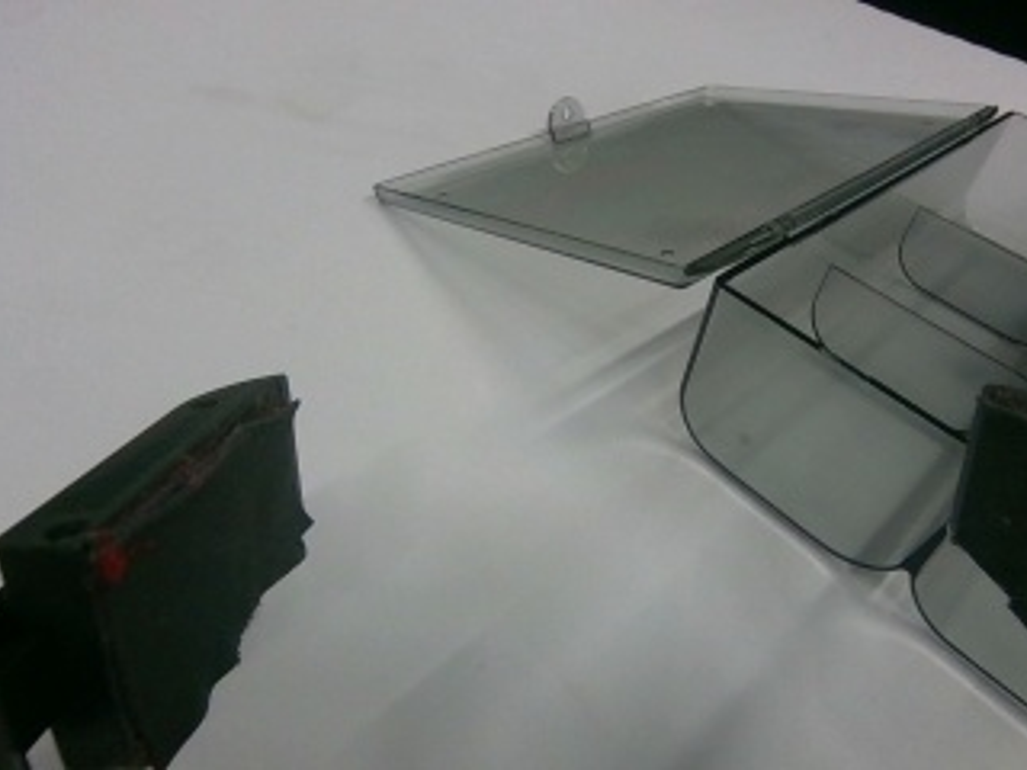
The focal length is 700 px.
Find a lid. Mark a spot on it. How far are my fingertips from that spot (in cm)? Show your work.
Where the fingertips would meet: pixel (621, 431), depth ~ 11.4 cm
Lid: pixel (669, 187), depth ~ 25.7 cm
Ahead = object depth - fingertip depth = 25.7 - 11.4 = 14.3 cm
Right of the fingertips ~ 3.0 cm
Down from the fingertips ~ -8.1 cm
Straight-line distance = sqrt(ahead**2 + right**2 + down**2) = sqrt(14.3**2 + 3.0**2 + (-8.1)**2) = 16.7 cm
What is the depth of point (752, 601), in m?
0.142
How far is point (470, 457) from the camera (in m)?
0.158
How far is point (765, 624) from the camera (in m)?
0.138
